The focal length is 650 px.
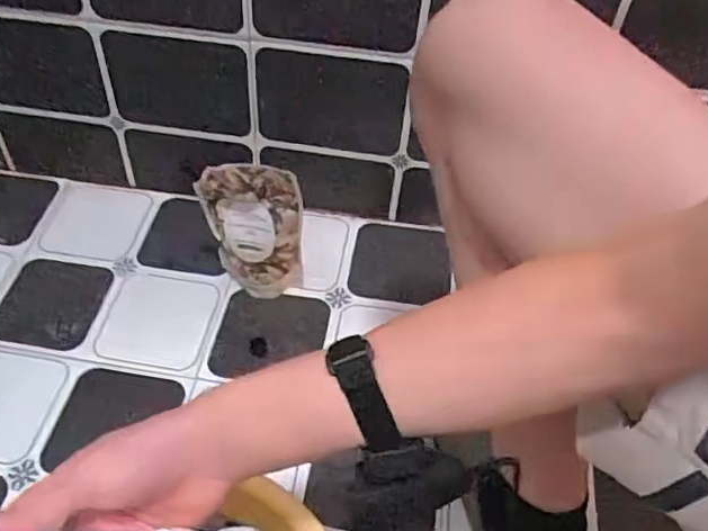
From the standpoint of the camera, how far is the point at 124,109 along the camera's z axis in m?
0.865

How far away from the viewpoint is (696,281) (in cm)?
32.1

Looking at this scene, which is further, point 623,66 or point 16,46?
point 16,46

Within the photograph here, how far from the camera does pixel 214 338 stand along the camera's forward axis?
0.800 metres

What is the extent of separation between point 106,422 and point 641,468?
574mm

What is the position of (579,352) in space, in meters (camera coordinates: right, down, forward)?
(0.117, 0.045, 0.345)

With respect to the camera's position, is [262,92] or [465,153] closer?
[465,153]

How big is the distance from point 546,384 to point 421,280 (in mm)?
632

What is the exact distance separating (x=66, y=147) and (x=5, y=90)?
11.2 cm

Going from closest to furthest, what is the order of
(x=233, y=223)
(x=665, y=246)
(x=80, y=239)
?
(x=665, y=246)
(x=233, y=223)
(x=80, y=239)

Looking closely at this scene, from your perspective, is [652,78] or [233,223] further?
[233,223]

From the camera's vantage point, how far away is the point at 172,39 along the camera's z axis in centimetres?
77.6

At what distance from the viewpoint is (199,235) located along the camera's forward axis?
2.943ft

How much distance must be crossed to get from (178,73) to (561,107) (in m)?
0.500

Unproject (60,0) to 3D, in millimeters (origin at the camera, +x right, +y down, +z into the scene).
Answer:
(-371, -335, 794)

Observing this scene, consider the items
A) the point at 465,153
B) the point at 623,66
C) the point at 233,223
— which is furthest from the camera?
the point at 233,223

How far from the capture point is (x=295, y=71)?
0.786 meters

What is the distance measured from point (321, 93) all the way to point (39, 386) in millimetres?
495

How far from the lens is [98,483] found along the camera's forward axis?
34.9 cm

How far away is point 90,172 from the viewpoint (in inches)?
38.03

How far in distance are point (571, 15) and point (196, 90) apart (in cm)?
51.5

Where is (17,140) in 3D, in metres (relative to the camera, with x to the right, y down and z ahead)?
(-0.502, -0.187, 0.932)

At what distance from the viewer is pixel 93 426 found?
73.1 cm
